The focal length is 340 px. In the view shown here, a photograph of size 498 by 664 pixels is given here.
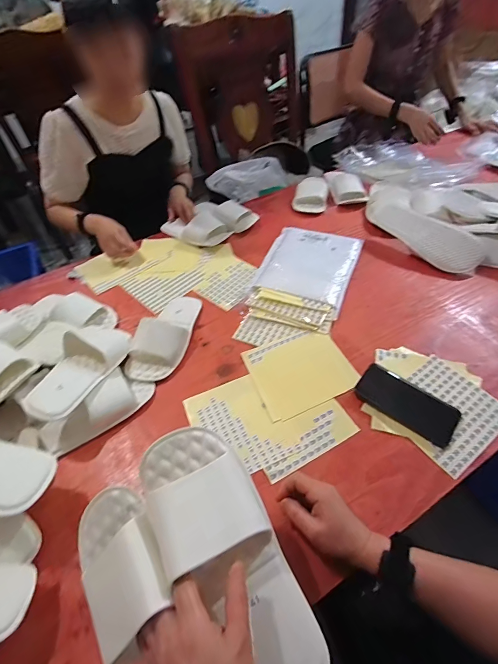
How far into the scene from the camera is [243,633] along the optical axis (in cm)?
30.2

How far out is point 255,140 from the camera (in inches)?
49.24

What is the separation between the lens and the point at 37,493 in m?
0.457

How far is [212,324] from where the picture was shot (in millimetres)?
744

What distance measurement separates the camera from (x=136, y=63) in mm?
795

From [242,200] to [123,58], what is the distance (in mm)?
479

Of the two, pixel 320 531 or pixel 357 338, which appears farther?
pixel 357 338

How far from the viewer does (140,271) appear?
0.883 m

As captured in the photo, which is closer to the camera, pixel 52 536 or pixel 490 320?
pixel 52 536

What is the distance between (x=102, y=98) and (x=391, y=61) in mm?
1018

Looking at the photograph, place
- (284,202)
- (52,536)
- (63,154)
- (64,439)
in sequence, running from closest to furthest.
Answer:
(52,536) < (64,439) < (63,154) < (284,202)

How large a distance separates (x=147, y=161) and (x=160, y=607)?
1.104 metres

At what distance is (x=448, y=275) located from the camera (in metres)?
0.796

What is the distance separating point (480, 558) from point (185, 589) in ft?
3.080

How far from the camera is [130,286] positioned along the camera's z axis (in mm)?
842

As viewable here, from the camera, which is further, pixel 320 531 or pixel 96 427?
pixel 96 427

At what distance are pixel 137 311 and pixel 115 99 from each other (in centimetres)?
53.8

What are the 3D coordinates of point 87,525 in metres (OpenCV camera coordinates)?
(-0.184, 0.220, 0.399)

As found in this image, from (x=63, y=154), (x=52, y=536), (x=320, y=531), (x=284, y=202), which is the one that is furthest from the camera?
(x=284, y=202)

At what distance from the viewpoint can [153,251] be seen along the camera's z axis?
93.7 cm

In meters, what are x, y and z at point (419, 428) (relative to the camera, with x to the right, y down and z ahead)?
(0.277, 0.157, 0.562)

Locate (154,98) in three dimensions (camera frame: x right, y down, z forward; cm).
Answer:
(-27.1, -66.7, 95.6)

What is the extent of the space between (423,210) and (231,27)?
83.4 centimetres
